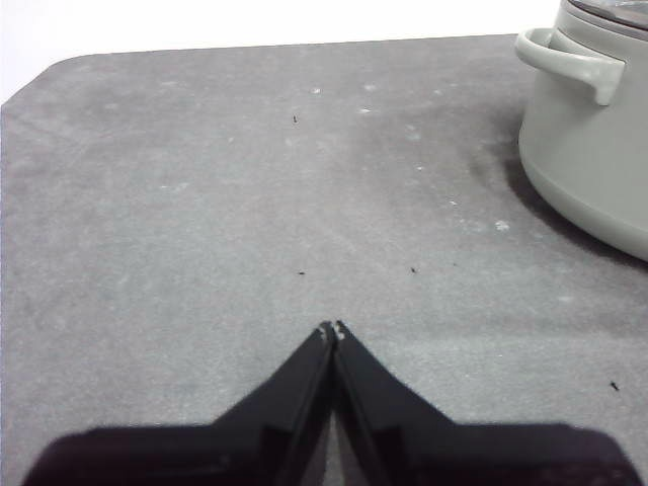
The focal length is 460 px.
Measure the spot at pixel column 68, row 234 to the spot at pixel column 137, row 47, straight line.
(1) 8.8 in
(2) 28.0 in
(3) 19.1 in
(4) 13.0 in
-> 3
Find the depth of the spot at pixel column 137, row 47.
(1) 179.8 in
(2) 96.5 in
(3) 27.8 in
(4) 51.8 in
-> 3
For this image, determine the depth of the spot at pixel column 275, row 379.
(1) 3.8 in
(2) 10.7 in
(3) 2.2 in
(4) 6.3 in
-> 1
need distance the spot at pixel column 275, row 379 to the spot at pixel column 95, row 359
(1) 2.4 in
(2) 4.3 in
(3) 1.4 in
(4) 7.7 in
-> 4
Is the spot at pixel column 401, row 374 less than 6 in from the camera?
(1) No
(2) Yes
-> 1
So how far is the spot at pixel column 294, row 126 from the spot at pixel column 401, row 374?
(1) 39.0 in
(2) 12.4 in
(3) 22.0 in
(4) 69.1 in
-> 2
I'm trying to figure out how much farther back the spot at pixel column 95, row 359 is than the spot at pixel column 451, row 468. Any idea?
(1) 12.8 in
(2) 7.7 in
-> 2
